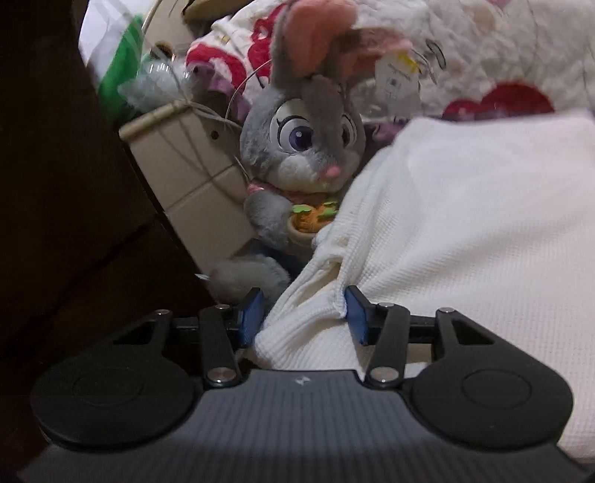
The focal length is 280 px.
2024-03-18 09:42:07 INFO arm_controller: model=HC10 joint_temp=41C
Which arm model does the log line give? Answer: The model is HC10.
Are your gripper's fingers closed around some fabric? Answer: Yes, they are holding a bunched-up part of the white fabric.
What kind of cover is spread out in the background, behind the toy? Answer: A white quilted bedspread with red patches
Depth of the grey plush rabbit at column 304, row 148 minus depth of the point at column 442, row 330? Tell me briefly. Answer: Roughly 29.1 centimetres farther from the camera.
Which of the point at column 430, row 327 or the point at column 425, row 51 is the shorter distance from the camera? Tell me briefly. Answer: Looks like the point at column 430, row 327.
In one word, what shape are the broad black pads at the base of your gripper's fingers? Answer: Round
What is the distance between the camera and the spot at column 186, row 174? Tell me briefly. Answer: 47.5 centimetres, roughly.
